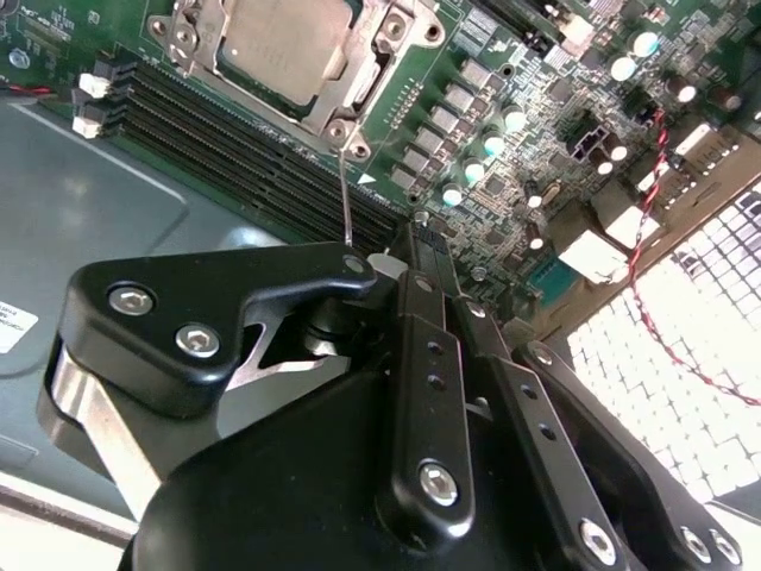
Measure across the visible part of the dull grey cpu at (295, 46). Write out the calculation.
Actual size ≈ 4.5 cm
Endpoints: (227, 27), (342, 59)
Size in the image = √((342 − 227)² + (59 − 27)²) = 119 px
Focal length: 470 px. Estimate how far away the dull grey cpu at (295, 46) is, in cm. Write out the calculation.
Distance = focal length × actual size ÷ size in the image = 470 × 4.5 ÷ 119 = 17.8 cm
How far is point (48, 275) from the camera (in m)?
0.164
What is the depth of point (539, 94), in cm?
18.5
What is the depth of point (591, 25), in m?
0.153
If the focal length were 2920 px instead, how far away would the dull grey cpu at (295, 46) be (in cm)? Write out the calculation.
Distance = focal length × actual size ÷ size in the image = 2920 × 4.5 ÷ 119 = 110.4 cm
